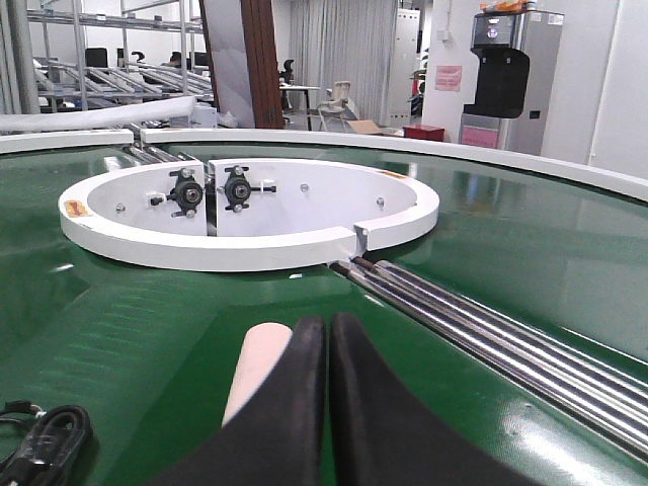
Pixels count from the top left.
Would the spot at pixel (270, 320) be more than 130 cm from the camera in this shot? no
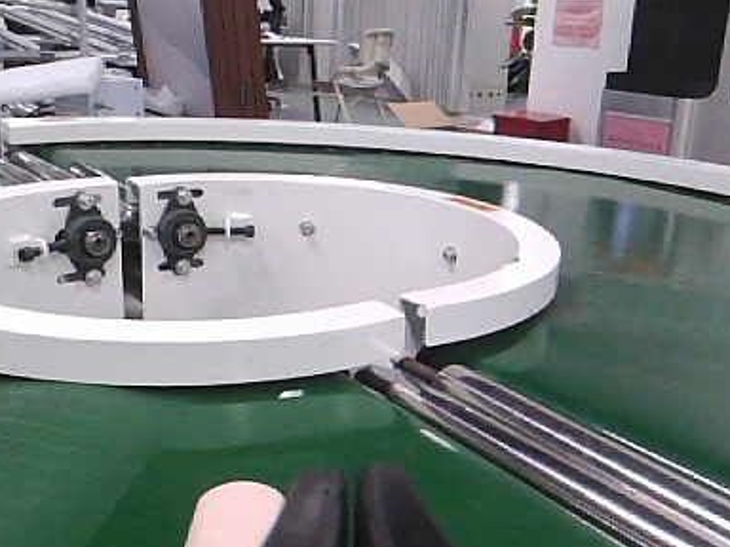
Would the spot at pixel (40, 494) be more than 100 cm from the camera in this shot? no
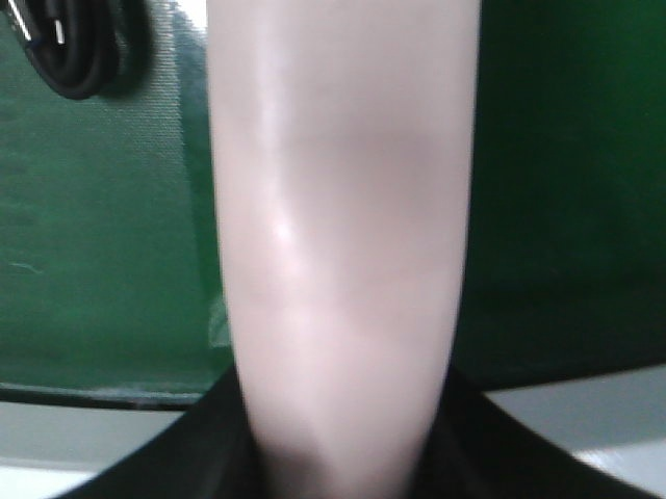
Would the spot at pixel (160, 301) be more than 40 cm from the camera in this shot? no
